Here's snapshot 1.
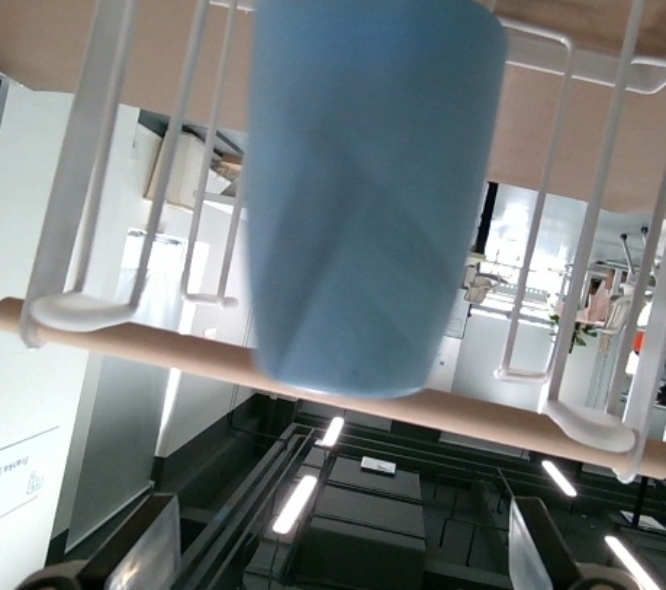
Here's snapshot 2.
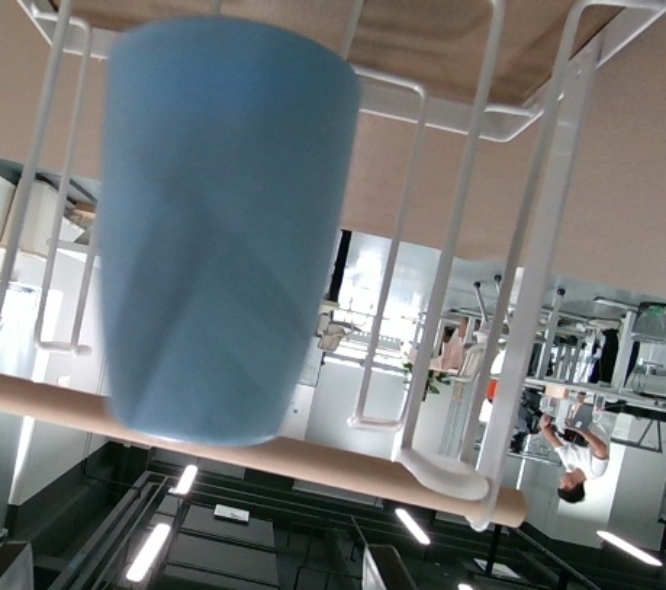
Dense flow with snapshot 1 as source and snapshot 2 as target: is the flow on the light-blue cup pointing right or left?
Left

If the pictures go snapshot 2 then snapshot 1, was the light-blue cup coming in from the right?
No

